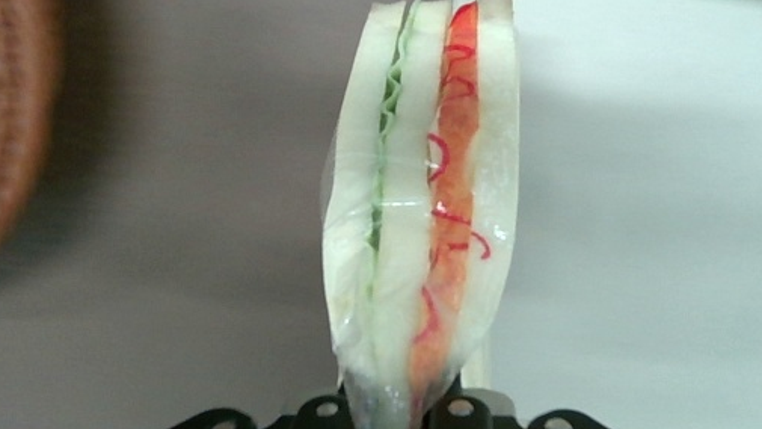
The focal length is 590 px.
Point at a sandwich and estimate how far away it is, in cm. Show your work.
Location: (420, 198)
Edges: (323, 261), (510, 261)
Apparent size = 510 - 323 = 187 px
Real size ≈ 4.3 cm
Distance from the camera = focal length × real size / apparent size = 590 × 4.3 / 187 = 13.6 cm
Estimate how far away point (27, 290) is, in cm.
31.0
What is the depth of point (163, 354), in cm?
32.2
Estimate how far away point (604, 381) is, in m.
0.323
